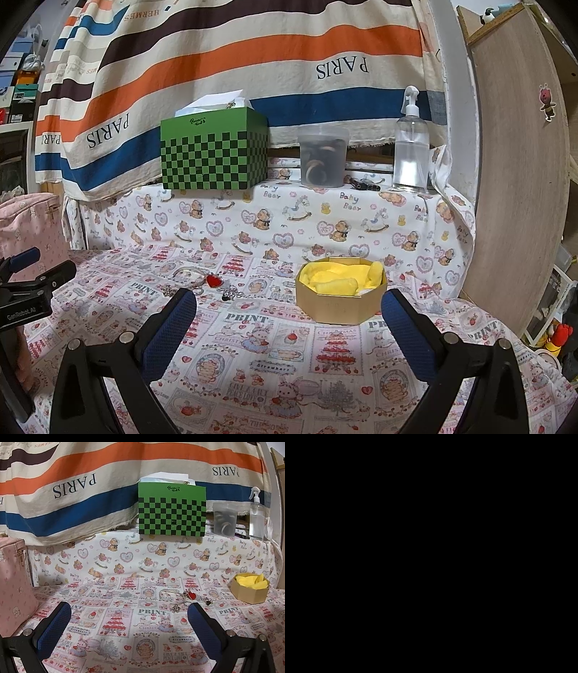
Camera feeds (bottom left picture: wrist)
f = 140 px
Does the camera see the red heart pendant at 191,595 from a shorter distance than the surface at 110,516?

yes

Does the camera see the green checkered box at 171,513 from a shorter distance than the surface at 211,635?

no

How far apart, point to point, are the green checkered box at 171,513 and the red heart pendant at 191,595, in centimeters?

That's roughly 20.9 cm.

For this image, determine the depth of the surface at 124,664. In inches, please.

Around 5.6 in.

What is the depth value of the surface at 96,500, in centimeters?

Roughly 32.2 cm from the viewpoint.

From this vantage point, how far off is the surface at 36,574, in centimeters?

39.0 cm, roughly.

